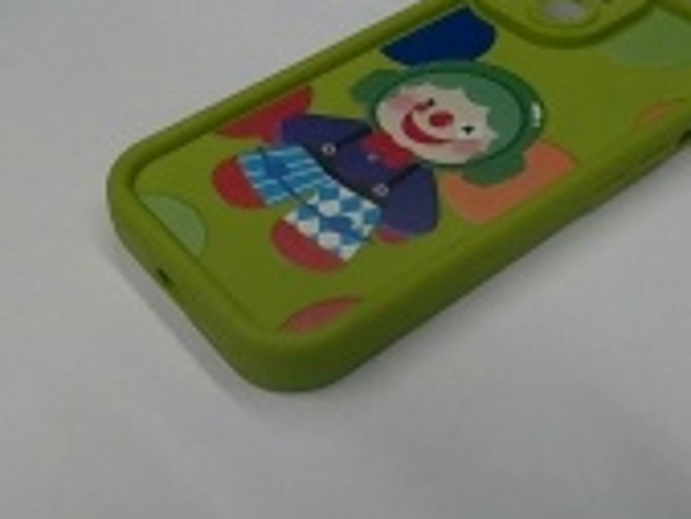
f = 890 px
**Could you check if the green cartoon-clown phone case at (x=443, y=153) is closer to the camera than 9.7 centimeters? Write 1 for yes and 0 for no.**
0

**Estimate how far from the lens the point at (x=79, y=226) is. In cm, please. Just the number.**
20.6

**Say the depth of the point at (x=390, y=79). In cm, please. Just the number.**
21.9

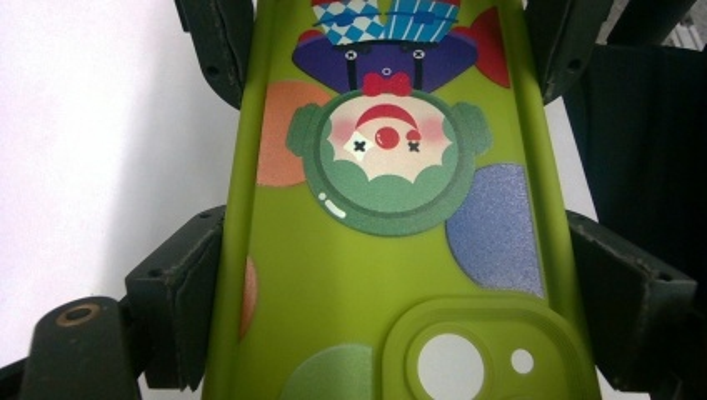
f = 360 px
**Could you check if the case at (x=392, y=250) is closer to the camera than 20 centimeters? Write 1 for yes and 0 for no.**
1

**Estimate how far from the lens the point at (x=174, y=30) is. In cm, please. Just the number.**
22.5

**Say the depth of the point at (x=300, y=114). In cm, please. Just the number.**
8.6

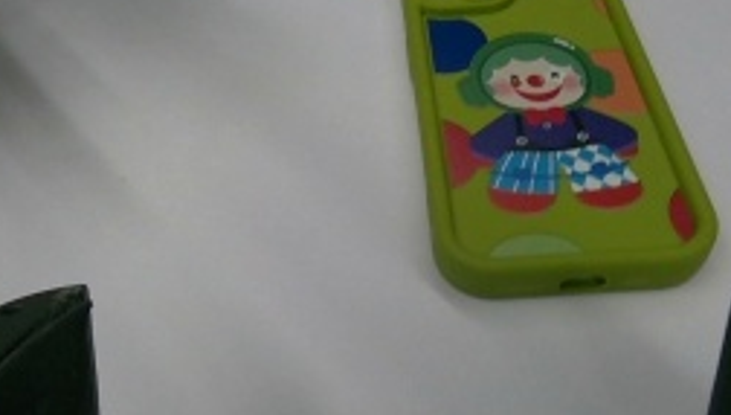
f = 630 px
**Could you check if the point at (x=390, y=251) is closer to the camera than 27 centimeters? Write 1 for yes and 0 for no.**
1

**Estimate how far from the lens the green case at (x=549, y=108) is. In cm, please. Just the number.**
19.8

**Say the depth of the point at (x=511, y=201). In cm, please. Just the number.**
17.8

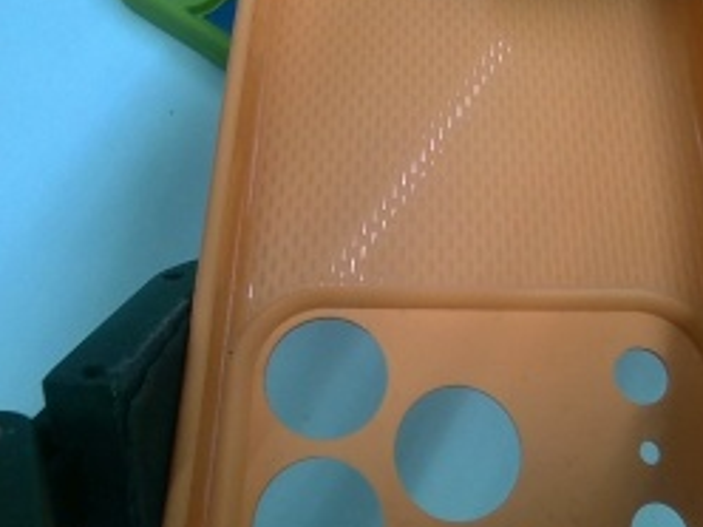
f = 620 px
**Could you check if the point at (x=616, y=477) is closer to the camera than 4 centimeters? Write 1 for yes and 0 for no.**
0

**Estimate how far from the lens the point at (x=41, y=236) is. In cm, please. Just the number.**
18.5

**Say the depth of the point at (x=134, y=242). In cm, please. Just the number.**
18.5

